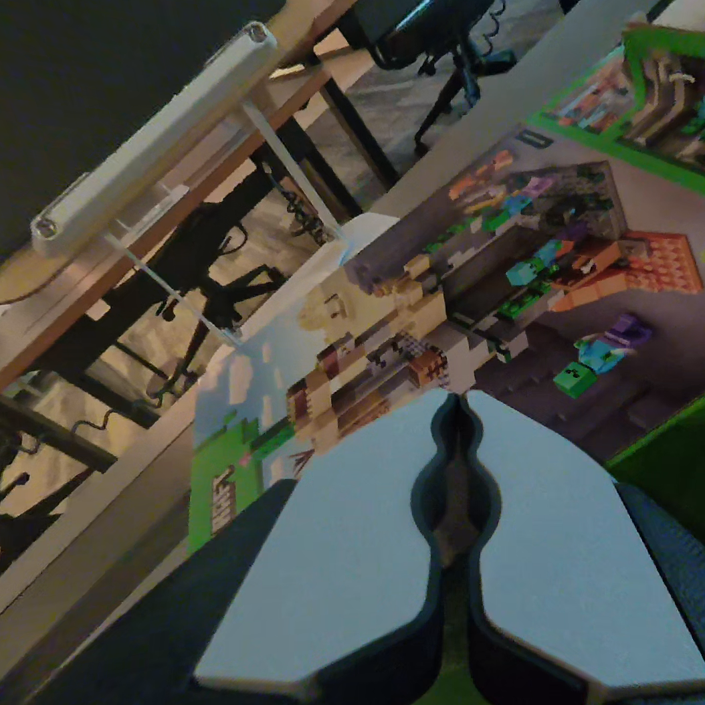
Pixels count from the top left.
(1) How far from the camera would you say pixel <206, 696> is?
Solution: In this image, the depth of pixel <206, 696> is roughly 61 mm.
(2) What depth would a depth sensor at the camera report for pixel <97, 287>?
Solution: In camera coordinates, pixel <97, 287> has a depth of 1555 mm.
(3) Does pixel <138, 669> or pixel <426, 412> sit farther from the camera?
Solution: Measured from the camera, the farther of pixel <138, 669> and pixel <426, 412> is pixel <426, 412>.
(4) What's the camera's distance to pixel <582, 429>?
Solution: From the lens, pixel <582, 429> is about 126 mm away.
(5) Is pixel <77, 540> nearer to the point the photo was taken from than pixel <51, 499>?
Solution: Yes
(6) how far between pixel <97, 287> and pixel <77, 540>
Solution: The distance separating pixel <97, 287> and pixel <77, 540> is roughly 1157 mm.
